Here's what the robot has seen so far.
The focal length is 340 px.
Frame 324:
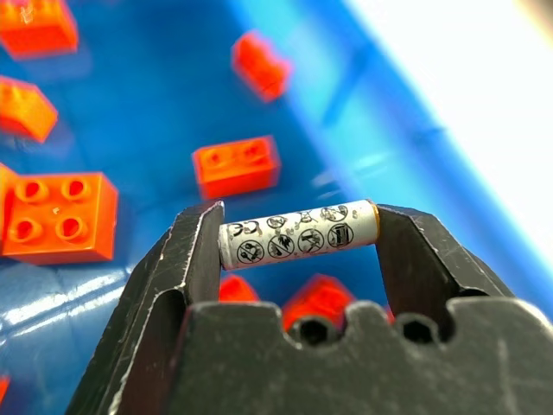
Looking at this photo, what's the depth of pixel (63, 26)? 6.6 inches
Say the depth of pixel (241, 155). 5.7 inches
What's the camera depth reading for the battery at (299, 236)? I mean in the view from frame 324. 4.0 inches
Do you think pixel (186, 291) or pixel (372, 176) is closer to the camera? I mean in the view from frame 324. pixel (186, 291)
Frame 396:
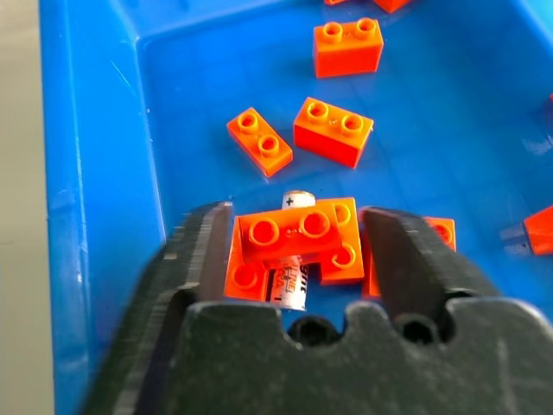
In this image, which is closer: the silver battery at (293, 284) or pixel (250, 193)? the silver battery at (293, 284)
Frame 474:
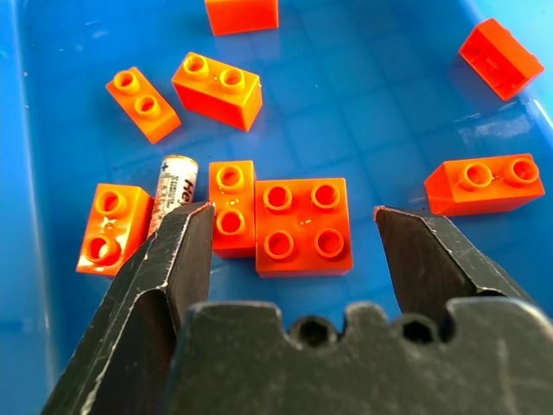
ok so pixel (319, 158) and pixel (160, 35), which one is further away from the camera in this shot pixel (160, 35)
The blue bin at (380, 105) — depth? 5.7 inches
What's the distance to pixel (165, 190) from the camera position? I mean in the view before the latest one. 6.2 inches
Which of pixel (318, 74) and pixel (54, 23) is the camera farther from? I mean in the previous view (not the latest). pixel (318, 74)
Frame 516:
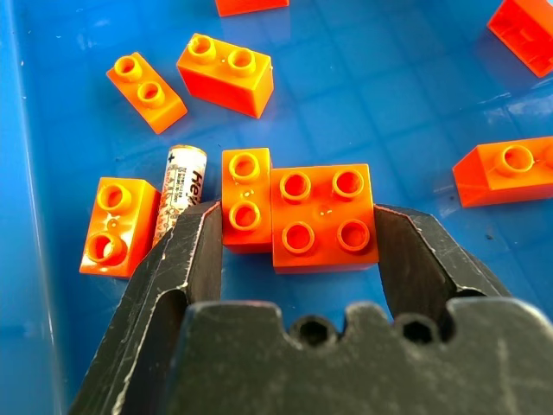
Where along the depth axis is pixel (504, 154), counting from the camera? 3.9 inches
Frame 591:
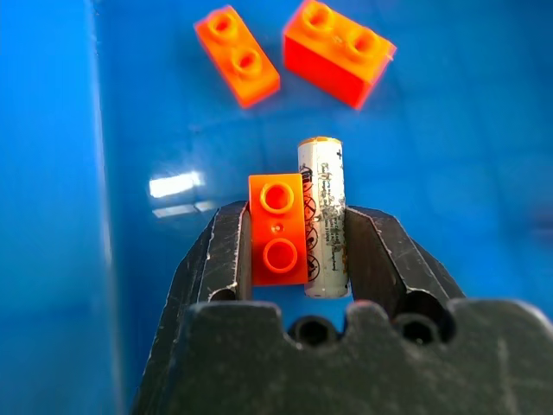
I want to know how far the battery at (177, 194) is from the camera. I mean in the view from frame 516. 4.3 inches
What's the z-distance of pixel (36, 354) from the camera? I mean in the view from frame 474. 4.2 inches
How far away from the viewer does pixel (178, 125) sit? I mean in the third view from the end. 5.7 inches
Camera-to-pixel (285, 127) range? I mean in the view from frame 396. 6.5 inches
